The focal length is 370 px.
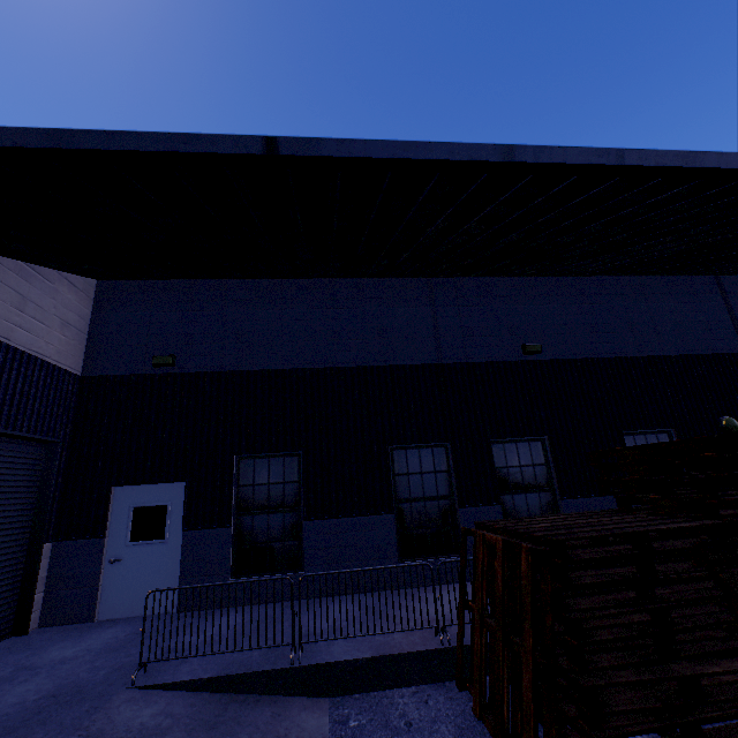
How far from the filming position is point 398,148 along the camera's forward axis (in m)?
3.45

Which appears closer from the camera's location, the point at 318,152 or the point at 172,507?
the point at 318,152

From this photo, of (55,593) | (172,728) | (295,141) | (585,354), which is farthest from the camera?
(585,354)

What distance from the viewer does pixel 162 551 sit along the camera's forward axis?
767 centimetres

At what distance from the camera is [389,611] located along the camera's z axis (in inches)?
257

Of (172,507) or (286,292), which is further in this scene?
(286,292)

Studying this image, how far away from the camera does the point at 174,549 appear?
771 centimetres

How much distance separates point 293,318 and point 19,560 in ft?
23.5

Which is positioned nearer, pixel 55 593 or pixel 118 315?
pixel 55 593

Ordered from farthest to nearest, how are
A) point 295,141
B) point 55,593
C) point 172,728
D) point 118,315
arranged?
point 118,315 → point 55,593 → point 172,728 → point 295,141

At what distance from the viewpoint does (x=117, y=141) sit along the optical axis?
3164 mm

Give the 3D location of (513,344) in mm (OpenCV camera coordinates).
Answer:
(3864, -662, 9852)

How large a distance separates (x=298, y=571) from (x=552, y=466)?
20.9 ft

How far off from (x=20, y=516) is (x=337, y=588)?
621cm

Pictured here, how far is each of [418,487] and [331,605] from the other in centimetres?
301

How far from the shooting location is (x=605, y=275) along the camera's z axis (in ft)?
34.9

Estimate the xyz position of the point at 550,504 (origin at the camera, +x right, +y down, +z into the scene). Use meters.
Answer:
(4.34, 3.24, 8.81)

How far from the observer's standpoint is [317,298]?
970cm

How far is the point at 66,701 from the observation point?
4297 mm

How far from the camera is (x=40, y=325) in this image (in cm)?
736

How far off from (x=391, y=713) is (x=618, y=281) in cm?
1164

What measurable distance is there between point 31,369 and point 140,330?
90.2 inches

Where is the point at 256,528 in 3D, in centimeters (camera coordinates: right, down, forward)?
(-245, 348, 803)
